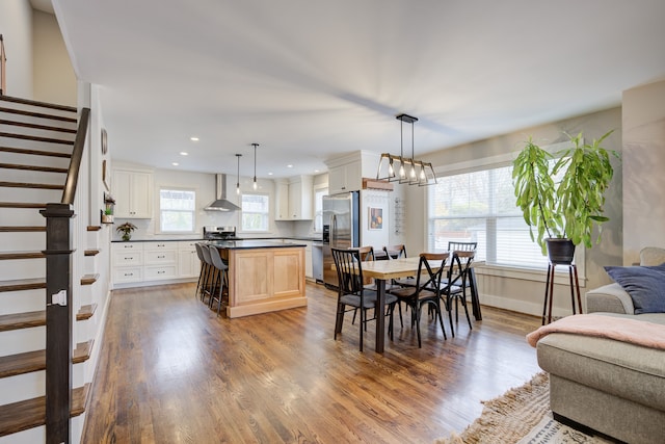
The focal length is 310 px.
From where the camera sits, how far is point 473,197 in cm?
486

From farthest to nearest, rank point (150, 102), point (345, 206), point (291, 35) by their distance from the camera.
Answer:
point (345, 206) > point (150, 102) > point (291, 35)

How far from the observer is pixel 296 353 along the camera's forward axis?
2.91 m

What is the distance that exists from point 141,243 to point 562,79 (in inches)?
273

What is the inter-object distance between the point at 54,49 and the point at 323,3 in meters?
4.15

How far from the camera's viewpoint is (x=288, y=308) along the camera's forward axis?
14.7 ft

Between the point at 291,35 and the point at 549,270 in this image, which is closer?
the point at 291,35

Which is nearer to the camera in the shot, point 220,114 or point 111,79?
point 111,79

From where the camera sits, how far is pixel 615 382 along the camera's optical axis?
1.55 meters

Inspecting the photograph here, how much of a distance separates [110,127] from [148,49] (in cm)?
235

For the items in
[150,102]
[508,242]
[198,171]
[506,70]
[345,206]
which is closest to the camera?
[506,70]

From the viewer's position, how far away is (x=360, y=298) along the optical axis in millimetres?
3078

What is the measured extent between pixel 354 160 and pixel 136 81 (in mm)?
3496

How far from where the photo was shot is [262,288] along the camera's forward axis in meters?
4.37

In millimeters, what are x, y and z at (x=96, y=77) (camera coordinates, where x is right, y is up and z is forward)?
(-2124, 1298, 2754)

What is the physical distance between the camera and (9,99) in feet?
10.00

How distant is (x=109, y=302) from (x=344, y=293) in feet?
13.2

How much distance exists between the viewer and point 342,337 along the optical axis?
10.8ft

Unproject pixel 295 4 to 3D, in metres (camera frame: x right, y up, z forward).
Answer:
(-0.22, 1.31, 1.85)

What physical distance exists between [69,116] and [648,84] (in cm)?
609

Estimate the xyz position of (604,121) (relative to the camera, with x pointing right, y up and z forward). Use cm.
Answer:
(315, 117, 355)

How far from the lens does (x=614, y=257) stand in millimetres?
3459

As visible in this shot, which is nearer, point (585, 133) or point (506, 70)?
point (506, 70)
